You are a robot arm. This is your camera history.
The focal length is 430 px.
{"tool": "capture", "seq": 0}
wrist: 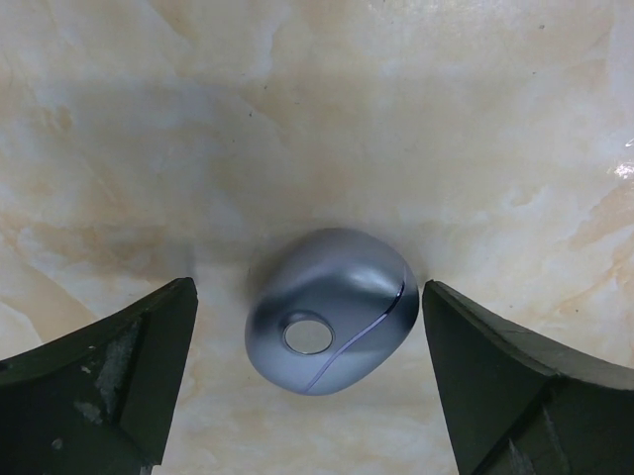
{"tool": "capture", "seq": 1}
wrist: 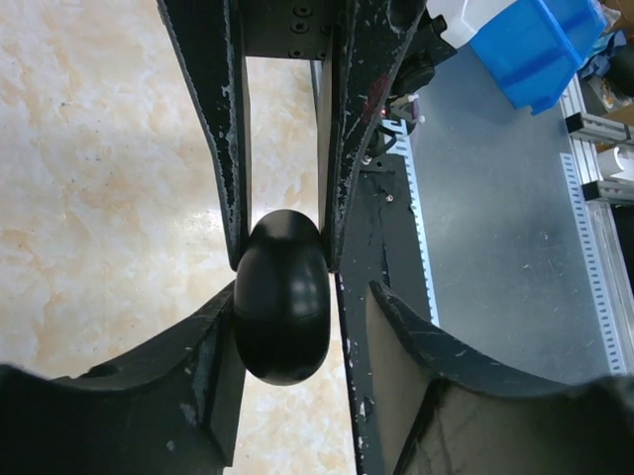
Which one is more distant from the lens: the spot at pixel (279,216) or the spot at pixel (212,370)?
the spot at pixel (279,216)
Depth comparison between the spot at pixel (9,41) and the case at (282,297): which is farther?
the spot at pixel (9,41)
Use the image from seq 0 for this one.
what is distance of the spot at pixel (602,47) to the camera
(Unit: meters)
0.11 m
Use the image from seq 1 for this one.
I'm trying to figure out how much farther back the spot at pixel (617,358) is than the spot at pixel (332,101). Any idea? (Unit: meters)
0.56 m
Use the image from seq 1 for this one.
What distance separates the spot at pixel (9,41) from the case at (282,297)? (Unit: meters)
0.38 m
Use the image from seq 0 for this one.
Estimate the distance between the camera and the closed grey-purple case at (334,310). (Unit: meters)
0.13 m
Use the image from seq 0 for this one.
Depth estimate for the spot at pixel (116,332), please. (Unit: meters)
0.09 m
